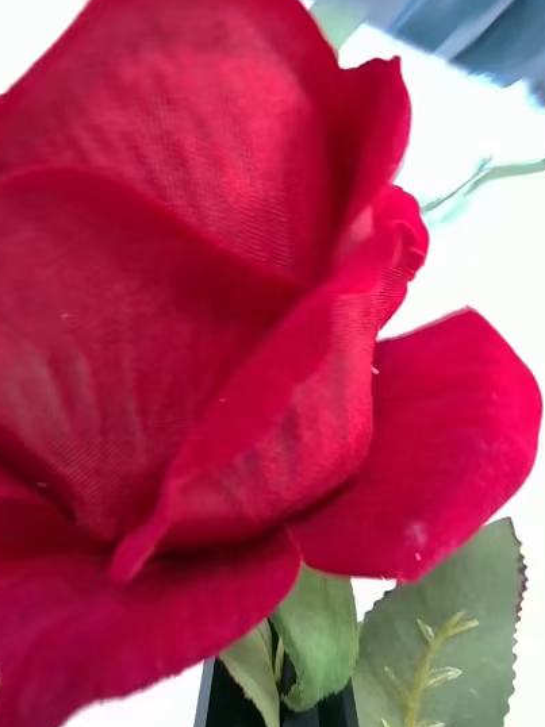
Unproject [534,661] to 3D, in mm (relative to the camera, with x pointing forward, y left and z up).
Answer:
(417, -208, -237)

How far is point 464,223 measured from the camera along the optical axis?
54.2cm

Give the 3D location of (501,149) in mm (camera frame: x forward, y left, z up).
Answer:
(634, -279, 262)

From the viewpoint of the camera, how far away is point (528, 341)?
1.781 feet

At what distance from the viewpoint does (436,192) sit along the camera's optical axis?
0.530 metres

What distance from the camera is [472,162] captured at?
0.588 meters

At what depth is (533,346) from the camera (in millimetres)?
547

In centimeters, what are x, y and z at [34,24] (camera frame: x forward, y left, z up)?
(33.9, 15.5, 22.1)

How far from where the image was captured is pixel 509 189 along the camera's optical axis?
61.5 centimetres

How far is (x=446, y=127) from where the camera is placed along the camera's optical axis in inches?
22.68

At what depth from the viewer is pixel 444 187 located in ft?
1.772

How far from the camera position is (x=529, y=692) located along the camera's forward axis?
404 millimetres
